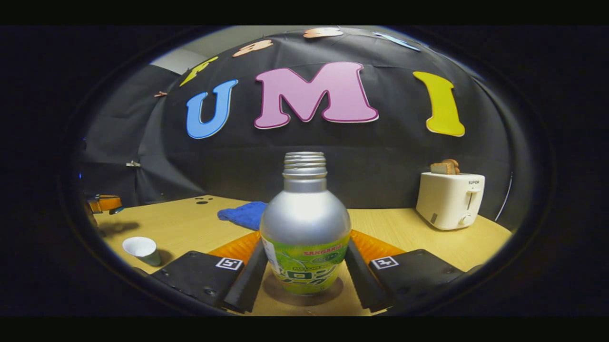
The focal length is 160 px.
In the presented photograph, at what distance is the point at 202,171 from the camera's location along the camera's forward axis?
536mm

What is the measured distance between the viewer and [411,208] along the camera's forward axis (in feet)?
1.33

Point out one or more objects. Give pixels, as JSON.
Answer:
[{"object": "teacup", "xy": [140, 249]}, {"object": "silver water bottle", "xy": [304, 228]}, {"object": "white toaster", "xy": [451, 199]}, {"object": "round coaster", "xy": [328, 295]}]

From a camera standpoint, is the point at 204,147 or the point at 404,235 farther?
the point at 204,147

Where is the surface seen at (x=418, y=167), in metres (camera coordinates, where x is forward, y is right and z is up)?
(0.354, 0.331, 0.024)

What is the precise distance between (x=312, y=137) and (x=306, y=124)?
0.164ft

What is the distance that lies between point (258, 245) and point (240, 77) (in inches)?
24.80

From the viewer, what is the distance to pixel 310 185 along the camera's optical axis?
92mm

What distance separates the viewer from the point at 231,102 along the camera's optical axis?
0.45m

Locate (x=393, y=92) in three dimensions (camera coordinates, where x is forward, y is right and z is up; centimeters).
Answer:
(32.2, 25.6, 27.2)

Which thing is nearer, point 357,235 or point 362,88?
point 357,235

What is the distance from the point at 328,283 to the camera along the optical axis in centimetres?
10.5

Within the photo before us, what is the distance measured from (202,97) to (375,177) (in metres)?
0.75

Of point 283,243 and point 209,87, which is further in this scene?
point 209,87

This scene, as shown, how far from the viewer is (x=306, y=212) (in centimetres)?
8.5

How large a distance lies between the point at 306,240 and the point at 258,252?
0.04 meters

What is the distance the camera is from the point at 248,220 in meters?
0.34

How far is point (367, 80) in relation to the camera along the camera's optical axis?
33.5cm
